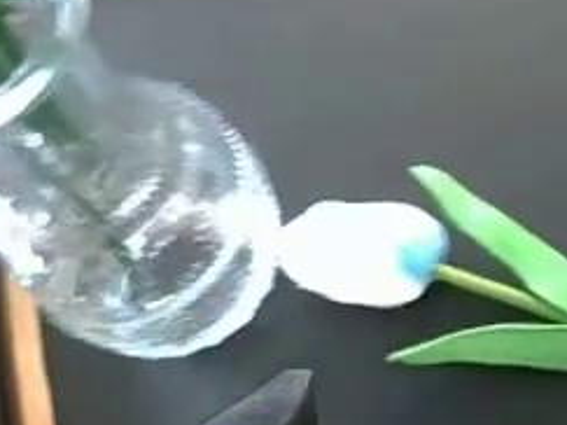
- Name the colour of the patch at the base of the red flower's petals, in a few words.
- The flower is white, with a blue patch.
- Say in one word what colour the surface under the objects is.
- Grey
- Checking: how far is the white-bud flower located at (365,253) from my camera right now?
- about 0.227 m
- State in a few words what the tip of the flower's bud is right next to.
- A clear glass vase
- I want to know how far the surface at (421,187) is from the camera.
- about 0.259 m
